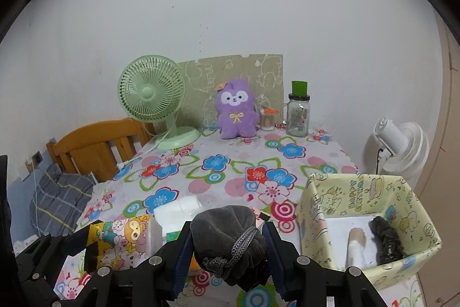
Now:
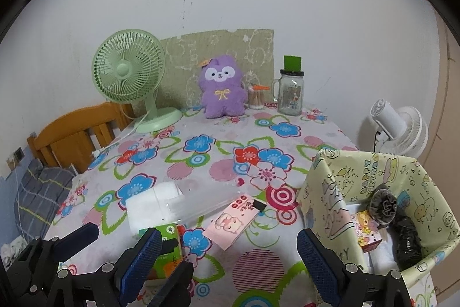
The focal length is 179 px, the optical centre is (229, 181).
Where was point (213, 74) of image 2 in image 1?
[228, 98]
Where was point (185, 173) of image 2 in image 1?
[204, 189]
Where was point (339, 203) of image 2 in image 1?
[319, 215]
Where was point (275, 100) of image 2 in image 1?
[284, 122]
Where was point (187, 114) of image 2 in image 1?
[205, 134]
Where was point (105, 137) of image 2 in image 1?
[126, 150]
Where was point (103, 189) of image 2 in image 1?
[130, 199]
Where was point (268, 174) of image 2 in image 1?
[273, 191]
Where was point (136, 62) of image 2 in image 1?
[159, 86]
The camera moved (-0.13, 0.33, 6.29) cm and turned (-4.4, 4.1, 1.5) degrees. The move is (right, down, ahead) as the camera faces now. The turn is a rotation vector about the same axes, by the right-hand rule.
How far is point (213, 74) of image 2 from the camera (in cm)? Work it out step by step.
Same point in image 1: (228, 98)
Lens distortion: too large to triangulate
Estimated depth ≈ 47.7 cm
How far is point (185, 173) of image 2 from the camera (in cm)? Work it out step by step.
Same point in image 1: (204, 189)
Lens distortion: small
With the camera's turn undone = (204, 189) rotated by (4.4, -4.1, -1.5) degrees = (191, 176)
Disparity in x = 191 − 185 = 6 px, too small to triangulate
Estimated depth ≈ 32.8 cm
